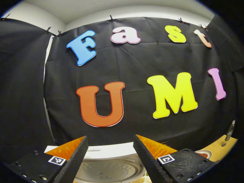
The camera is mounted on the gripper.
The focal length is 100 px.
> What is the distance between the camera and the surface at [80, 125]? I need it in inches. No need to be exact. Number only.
22
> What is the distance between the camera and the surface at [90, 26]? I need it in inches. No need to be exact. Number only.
27
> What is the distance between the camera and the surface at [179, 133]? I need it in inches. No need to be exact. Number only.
21
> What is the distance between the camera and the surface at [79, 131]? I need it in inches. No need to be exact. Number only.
22
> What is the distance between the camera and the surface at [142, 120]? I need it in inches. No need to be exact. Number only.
23
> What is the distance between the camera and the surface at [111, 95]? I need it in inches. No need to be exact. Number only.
24
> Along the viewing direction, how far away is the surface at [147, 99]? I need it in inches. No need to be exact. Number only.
24
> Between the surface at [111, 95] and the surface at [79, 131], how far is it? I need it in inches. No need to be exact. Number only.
14
